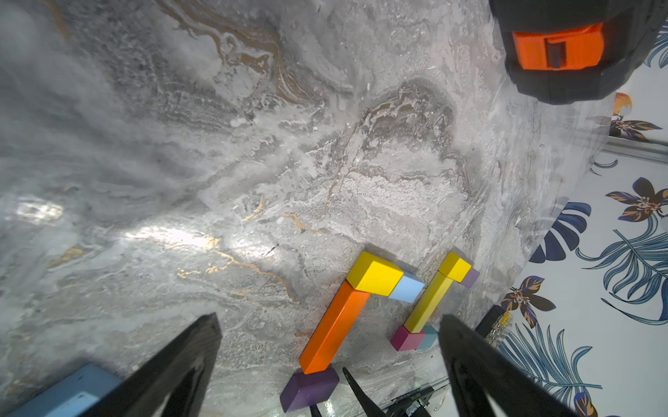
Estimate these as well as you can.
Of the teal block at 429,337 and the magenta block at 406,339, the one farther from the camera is the teal block.
